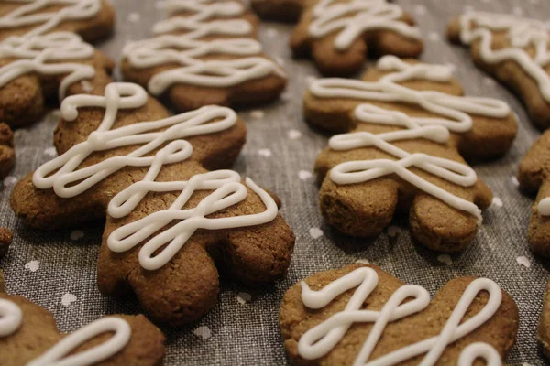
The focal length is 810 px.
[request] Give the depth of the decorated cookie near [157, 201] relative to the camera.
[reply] 22 cm.
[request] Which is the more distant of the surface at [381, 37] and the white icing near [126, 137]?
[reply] The surface at [381, 37].
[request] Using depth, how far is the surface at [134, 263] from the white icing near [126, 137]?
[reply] 4 cm.
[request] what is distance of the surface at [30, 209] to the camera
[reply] 22 cm.
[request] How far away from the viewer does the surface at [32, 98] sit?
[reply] 25 cm.
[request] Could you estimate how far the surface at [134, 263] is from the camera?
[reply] 20 cm.
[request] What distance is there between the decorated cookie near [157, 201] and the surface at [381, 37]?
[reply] 12 cm.
